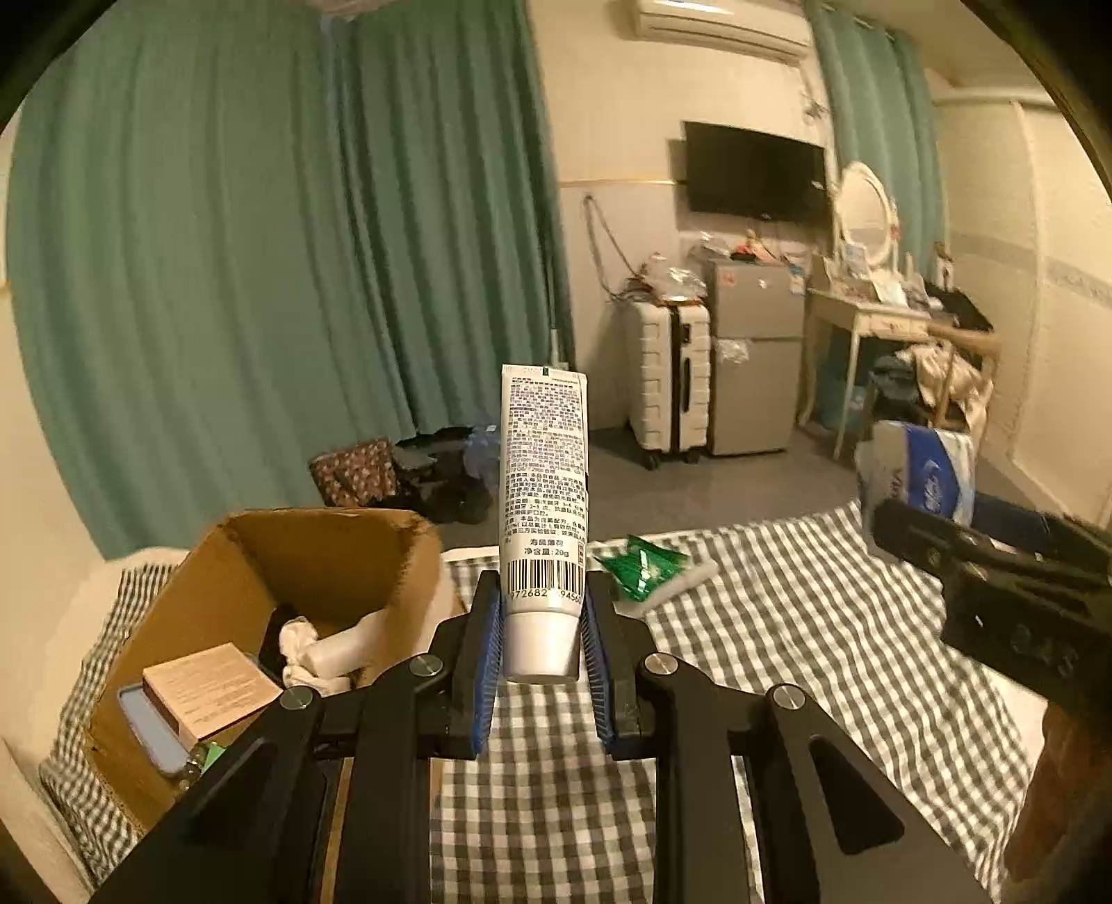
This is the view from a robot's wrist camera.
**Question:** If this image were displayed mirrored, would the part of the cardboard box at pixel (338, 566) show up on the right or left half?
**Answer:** Right

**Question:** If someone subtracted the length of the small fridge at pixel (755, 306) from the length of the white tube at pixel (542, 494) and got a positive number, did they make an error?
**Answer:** Yes

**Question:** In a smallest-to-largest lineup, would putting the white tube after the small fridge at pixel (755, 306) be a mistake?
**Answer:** Yes

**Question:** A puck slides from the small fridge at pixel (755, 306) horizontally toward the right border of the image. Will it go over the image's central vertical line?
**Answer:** No

